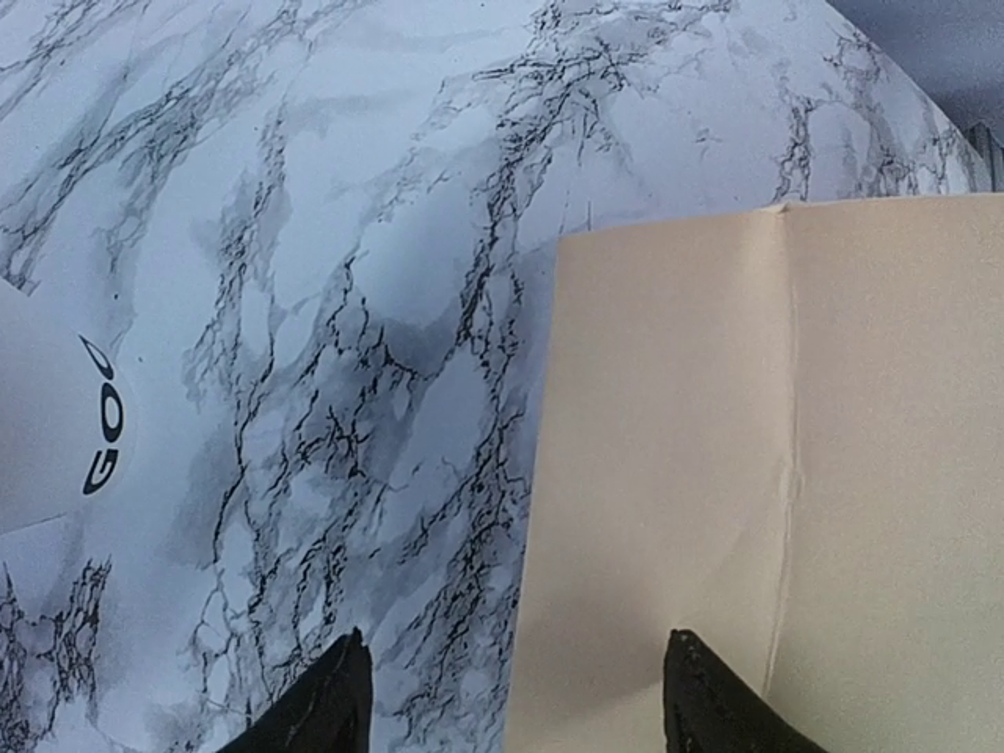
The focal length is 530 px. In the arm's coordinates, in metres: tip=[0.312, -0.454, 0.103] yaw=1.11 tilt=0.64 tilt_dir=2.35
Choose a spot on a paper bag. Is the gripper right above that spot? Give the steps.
Paper bag: at (772, 451)
Going straight down, the gripper lands at: (459, 581)
Gap right in the picture ≈ 0.048 m
Gap up in the picture ≈ 0.039 m
Picture right, in the arm's axes = (cos(yaw), sin(yaw)) = (cos(1.11), sin(1.11)) = (0.445, 0.896)
Picture up, in the arm's axes = (-sin(yaw), cos(yaw)) = (-0.896, 0.445)
Move = gap right * picture right + gap up * picture up = 0.048 * (0.445, 0.896) + 0.039 * (-0.896, 0.445) = (-0.014, 0.060) m
New position = tip + move = (0.312, -0.454) + (-0.014, 0.060) = (0.298, -0.394) m
Length of the move = sqrt((-0.014)^2 + 0.060^2) = 0.062 m
Lined up (within 0.02 m)? 0.062 >= 0.02, so no
